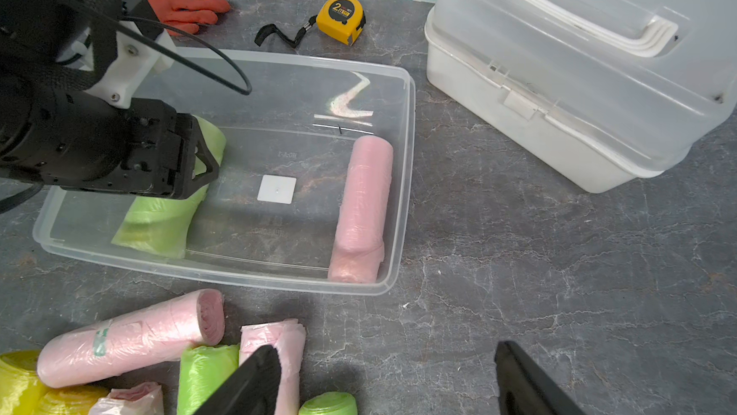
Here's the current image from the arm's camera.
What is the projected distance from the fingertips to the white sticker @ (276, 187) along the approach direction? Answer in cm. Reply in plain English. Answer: The white sticker @ (276, 187) lies ahead of the gripper tips, along the gripper axis, by 24.3 cm.
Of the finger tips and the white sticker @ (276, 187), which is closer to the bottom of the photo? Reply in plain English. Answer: The finger tips are closer to the bottom edge than the white sticker @ (276, 187).
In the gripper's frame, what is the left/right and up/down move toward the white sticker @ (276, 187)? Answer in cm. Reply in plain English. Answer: The sideways and vertical offset from the gripper's axis to the white sticker @ (276, 187) is 13.1 cm left and 4.2 cm down.
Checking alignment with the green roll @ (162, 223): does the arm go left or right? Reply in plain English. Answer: The side of the gripper that the green roll @ (162, 223) is on is the left.
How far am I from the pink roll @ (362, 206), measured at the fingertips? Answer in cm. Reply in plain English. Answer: The pink roll @ (362, 206) sits 19.2 cm from the gripper's fingertips.
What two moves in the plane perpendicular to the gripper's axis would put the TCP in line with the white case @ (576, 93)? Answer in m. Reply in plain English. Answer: The alignment correction needed for the white case @ (576, 93) in gripper coordinates is 0.170 m right and 0.060 m up.
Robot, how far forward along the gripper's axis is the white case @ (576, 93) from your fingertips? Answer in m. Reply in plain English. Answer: In the pointing direction, the distance still to close between the jaws and the white case @ (576, 93) is 0.207 m.
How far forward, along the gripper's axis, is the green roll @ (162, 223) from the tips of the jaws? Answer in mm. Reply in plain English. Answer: The axial distance from the jaws to the green roll @ (162, 223) is 179 mm.
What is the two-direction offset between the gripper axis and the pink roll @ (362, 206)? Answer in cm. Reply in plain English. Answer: The sideways and vertical offset from the gripper's axis to the pink roll @ (362, 206) is 2.4 cm left and 3.7 cm down.
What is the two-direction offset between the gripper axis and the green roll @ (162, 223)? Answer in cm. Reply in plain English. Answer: To center the green roll @ (162, 223) on the tool axis, the gripper moves 22.3 cm left and 5.1 cm down.
